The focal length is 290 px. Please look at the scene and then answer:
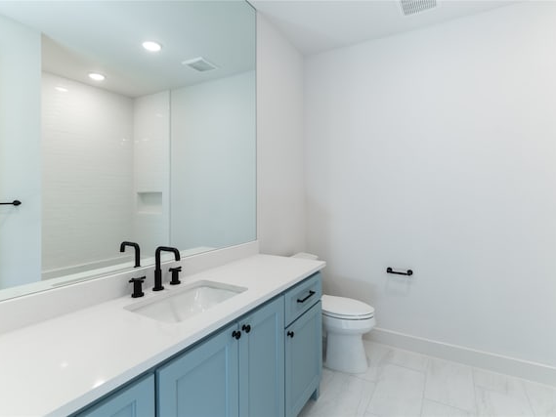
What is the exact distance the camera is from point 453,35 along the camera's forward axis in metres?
2.18

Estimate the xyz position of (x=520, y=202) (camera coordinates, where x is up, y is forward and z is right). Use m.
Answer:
(0.04, 2.00, 1.70)

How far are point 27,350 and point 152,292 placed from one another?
50 centimetres

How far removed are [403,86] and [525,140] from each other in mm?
955

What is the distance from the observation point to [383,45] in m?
2.44

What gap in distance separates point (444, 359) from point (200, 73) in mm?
2728

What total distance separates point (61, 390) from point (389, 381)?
79.0 inches

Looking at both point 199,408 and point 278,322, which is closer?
point 199,408

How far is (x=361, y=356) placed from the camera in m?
2.14

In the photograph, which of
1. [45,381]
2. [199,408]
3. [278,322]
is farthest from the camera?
[278,322]

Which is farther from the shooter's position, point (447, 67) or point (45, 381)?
point (447, 67)

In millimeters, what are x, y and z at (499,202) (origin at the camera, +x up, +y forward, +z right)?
(42, 2061, 1606)

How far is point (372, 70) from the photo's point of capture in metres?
2.50

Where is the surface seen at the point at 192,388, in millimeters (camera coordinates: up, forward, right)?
(-582, 956, -277)

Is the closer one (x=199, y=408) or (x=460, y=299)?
(x=199, y=408)

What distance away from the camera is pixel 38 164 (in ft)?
3.78

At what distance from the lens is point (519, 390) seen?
6.17 ft

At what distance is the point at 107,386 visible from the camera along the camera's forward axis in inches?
27.8

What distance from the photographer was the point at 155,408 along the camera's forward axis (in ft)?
2.77

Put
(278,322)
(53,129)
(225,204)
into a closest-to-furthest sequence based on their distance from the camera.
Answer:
(53,129) → (278,322) → (225,204)

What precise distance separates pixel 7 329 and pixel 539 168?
291 cm

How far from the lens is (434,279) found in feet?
7.54

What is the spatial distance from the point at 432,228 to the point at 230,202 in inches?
62.9
